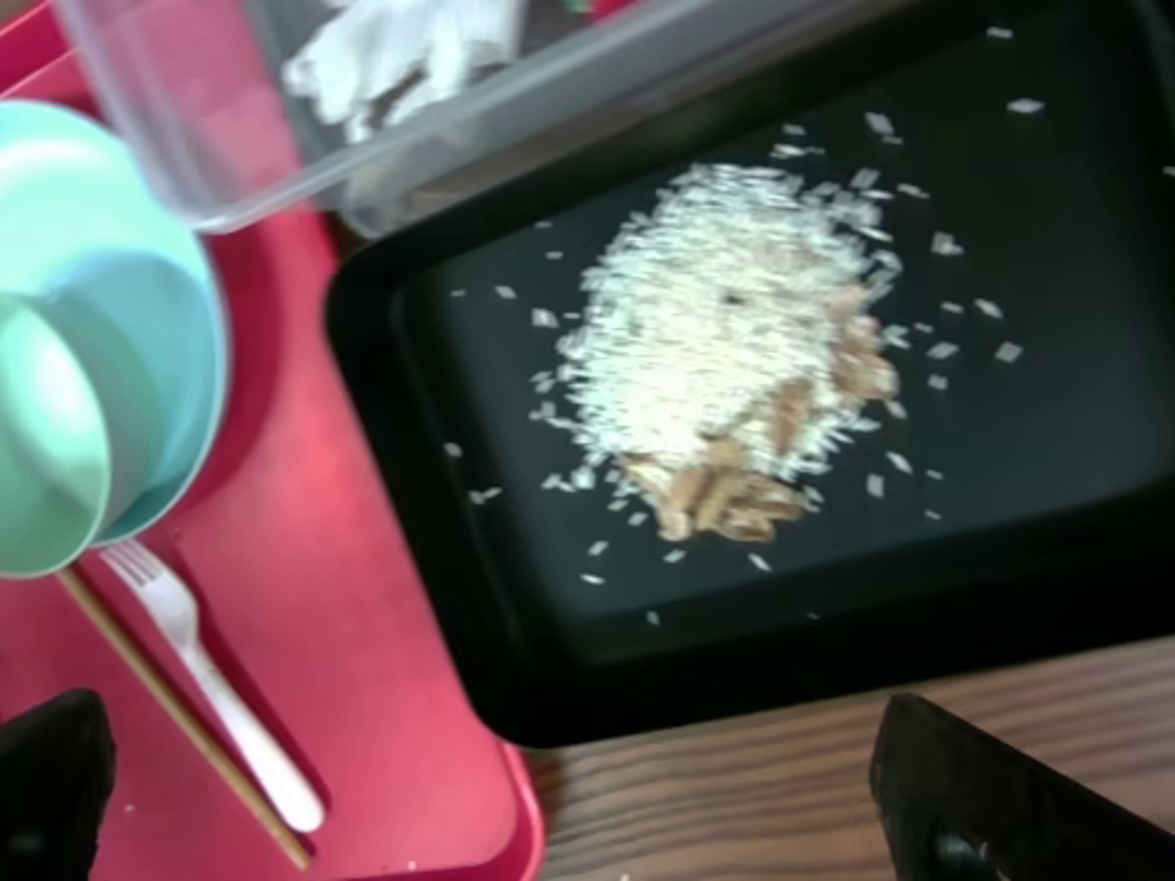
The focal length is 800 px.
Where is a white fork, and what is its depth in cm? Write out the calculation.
Pixel: (160, 588)
Opposite edges: (124, 541), (319, 826)
Size in the image = √((319 - 124)² + (826 - 541)²) = 345 px
Real size ≈ 15.7 cm
Distance = focal length · real size / size in the image = 800 · 15.7 / 345 = 36.4 cm
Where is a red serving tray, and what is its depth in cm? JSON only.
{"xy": [285, 546], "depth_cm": 34.1}
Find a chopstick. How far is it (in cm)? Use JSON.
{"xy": [104, 622], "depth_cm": 36.8}
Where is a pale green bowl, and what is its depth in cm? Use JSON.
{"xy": [13, 400], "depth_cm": 36.0}
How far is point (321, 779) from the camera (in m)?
0.362
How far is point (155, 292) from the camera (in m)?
0.325
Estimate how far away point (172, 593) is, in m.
0.356
